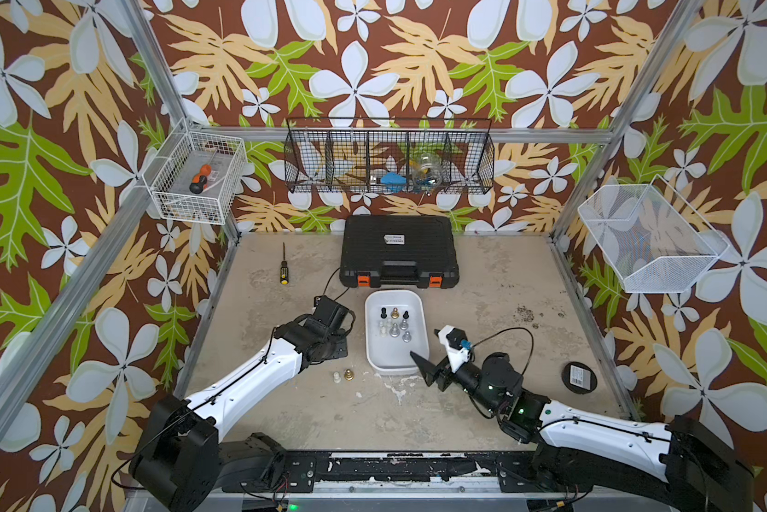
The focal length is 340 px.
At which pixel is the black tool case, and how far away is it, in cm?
(393, 250), 110.7 cm
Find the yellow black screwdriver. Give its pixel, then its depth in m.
(284, 267), 1.112 m
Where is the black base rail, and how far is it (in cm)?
(410, 472), 76.5 cm
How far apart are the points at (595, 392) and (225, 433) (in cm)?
87.5
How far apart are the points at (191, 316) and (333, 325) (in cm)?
58.1
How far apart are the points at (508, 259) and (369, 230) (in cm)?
49.1
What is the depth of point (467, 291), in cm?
107.5
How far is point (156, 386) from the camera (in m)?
0.836
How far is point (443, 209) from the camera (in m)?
1.181
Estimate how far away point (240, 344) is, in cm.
96.8
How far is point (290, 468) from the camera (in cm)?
75.8
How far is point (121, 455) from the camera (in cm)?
70.7
